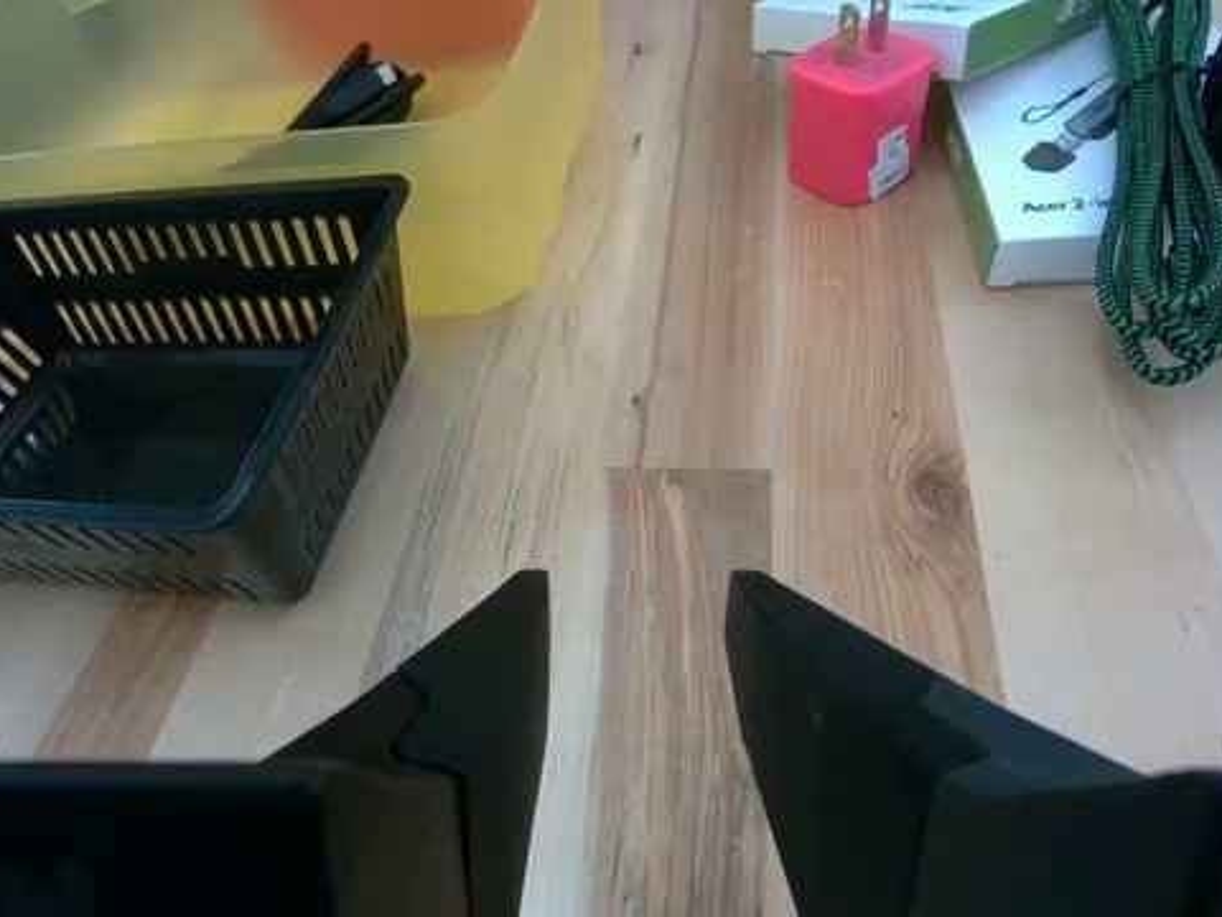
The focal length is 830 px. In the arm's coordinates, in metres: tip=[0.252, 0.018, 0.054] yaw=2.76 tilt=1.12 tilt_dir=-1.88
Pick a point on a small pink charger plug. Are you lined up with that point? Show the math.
Small pink charger plug: at (859, 80)
Spot straight below the gripper: (673, 798)
Gap right in the image: about 0.071 m
Gap up in the image: about 0.179 m
Image right, in the arm's axes = (cos(yaw), sin(yaw)) = (cos(2.76), sin(2.76)) = (-0.928, 0.372)
Image up, in the arm's axes = (-sin(yaw), cos(yaw)) = (-0.372, -0.928)
Move = gap right * image right + gap up * image up = 0.071 * (-0.928, 0.372) + 0.179 * (-0.372, -0.928) = (-0.132, -0.140) m
New position = tip + move = (0.252, 0.018) + (-0.132, -0.140) = (0.120, -0.122) m
Length of the move = sqrt((-0.132)^2 + (-0.140)^2) = 0.192 m
Lined up (within 0.02 m)? 0.192 >= 0.02, so no
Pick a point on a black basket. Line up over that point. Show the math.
Black basket: at (80, 408)
Spot straight below the gripper: (673, 798)
Gap right in the image: about -0.174 m
Gap up in the image: about 0.128 m
Image right, in the arm's axes = (cos(yaw), sin(yaw)) = (cos(2.76), sin(2.76)) = (-0.928, 0.372)
Image up, in the arm's axes = (-sin(yaw), cos(yaw)) = (-0.372, -0.928)
Move = gap right * image right + gap up * image up = -0.174 * (-0.928, 0.372) + 0.128 * (-0.372, -0.928) = (0.114, -0.184) m
New position = tip + move = (0.252, 0.018) + (0.114, -0.184) = (0.366, -0.166) m
Length of the move = sqrt(0.114^2 + (-0.184)^2) = 0.216 m
Lined up before the move (within 0.02 m)? 0.216 >= 0.02, so no
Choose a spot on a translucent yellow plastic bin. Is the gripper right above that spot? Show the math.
Translucent yellow plastic bin: at (80, 98)
Spot straight below the gripper: (673, 798)
Gap right in the image: about -0.243 m
Gap up in the image: about 0.319 m
Image right, in the arm's axes = (cos(yaw), sin(yaw)) = (cos(2.76), sin(2.76)) = (-0.928, 0.372)
Image up, in the arm's axes = (-sin(yaw), cos(yaw)) = (-0.372, -0.928)
Move = gap right * image right + gap up * image up = -0.243 * (-0.928, 0.372) + 0.319 * (-0.372, -0.928) = (0.107, -0.386) m
New position = tip + move = (0.252, 0.018) + (0.107, -0.386) = (0.359, -0.368) m
Length of the move = sqrt(0.107^2 + (-0.386)^2) = 0.401 m
Lined up (within 0.02 m)? 0.401 >= 0.02, so no
